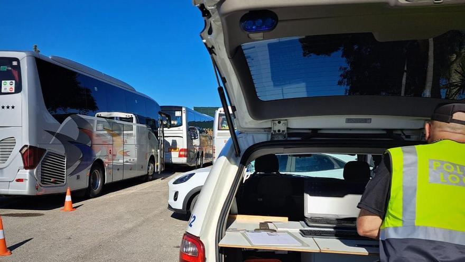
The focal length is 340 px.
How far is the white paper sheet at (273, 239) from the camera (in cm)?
239.6
